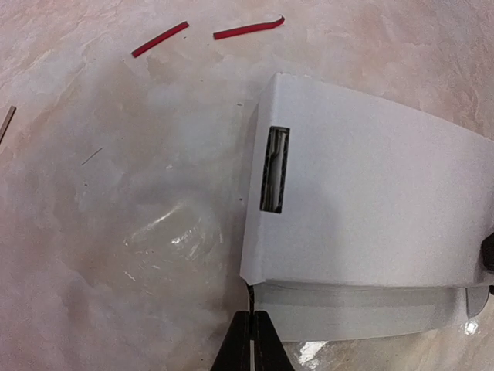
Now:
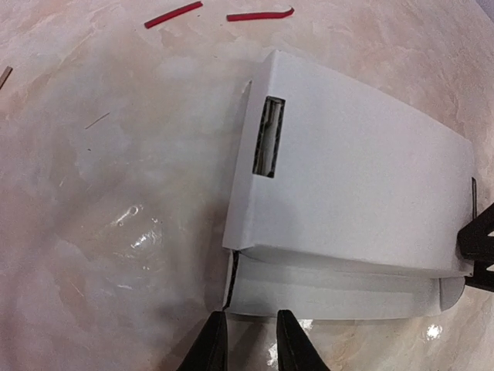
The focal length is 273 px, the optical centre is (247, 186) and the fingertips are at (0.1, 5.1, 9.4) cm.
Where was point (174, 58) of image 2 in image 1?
[161, 86]
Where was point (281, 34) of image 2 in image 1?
[271, 46]
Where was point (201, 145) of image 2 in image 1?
[196, 173]
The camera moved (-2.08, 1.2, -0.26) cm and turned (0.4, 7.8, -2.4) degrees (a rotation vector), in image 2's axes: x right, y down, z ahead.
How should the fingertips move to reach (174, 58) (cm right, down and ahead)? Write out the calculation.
Same point in image 1: (161, 86)
Lens distortion: large, but it has little effect on this depth
Without the rotation = (161, 86) rotated by (-0.4, -7.8, 2.4) degrees = (123, 78)
Parallax in x = 123 − 174 = -51 px
Pixels from centre = 123 − 247 = -124 px
Depth = (focal length × move right − pixels from centre × move ahead) / parallax = (273 × (-2.08) − (-124) × (-0.26)) / (-51) = (-567.84 − 32.24) / (-51) = -600.08 / (-51) = 11.8 cm
Right of the camera ≈ -3.5 cm
Down from the camera ≈ -6.1 cm
Offset = (right, down, depth) − fingertips = (-3.5, -6.1, 11.8) − (0.1, 5.1, 9.4) = (-3.6, -11.2, 2.4) cm
Between the fingers? no
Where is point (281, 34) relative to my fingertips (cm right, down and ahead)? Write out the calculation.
Same point in image 1: (271, 46)
Lens distortion: large, but it has little effect on this depth
Without the rotation = (271, 46) rotated by (-0.4, -7.8, 2.4) degrees = (240, 49)
Parallax in x = 240 − 281 = -41 px
Pixels from centre = 240 − 247 = -7 px
Depth = (focal length × move right − pixels from centre × move ahead) / parallax = (273 × (-2.08) − (-7) × (-0.26)) / (-41) = (-567.84 − 1.82) / (-41) = -569.66 / (-41) = 13.9 cm
Right of the camera ≈ 1.9 cm
Down from the camera ≈ -8.7 cm
Offset = (right, down, depth) − fingertips = (1.9, -8.7, 13.9) − (0.1, 5.1, 9.4) = (1.8, -13.8, 4.5) cm
Between the fingers? no
